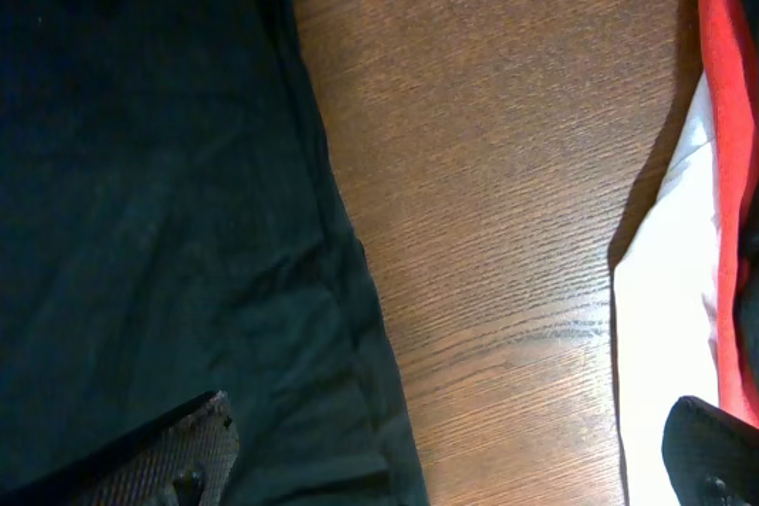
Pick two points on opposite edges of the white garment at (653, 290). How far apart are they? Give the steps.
Actual span ≈ 4.6 cm
Edges: (614, 290), (715, 291)
Apparent span = √((715 - 614)² + (291 - 290)²) = 101 px
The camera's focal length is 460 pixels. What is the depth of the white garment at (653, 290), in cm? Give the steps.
Depth = focal length · actual span / apparent span = 460 · 4.6 / 101 = 21.0 cm
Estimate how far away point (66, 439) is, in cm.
22.9
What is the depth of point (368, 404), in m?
0.230
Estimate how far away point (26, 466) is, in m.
0.233
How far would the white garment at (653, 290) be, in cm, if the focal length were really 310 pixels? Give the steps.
Depth = focal length · actual span / apparent span = 310 · 4.6 / 101 = 14.1 cm
